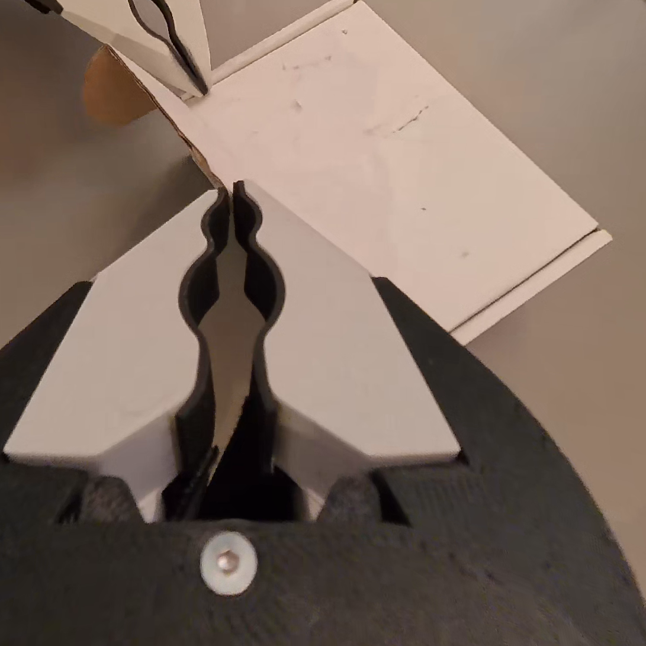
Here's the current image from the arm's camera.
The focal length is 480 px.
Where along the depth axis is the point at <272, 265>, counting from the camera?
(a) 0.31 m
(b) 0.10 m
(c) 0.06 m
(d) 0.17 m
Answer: b
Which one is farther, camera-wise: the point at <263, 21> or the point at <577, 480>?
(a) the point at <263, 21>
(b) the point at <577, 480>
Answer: a
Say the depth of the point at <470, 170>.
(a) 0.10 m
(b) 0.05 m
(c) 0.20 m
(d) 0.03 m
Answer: c
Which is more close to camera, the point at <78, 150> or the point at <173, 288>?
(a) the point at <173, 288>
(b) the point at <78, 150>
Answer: a
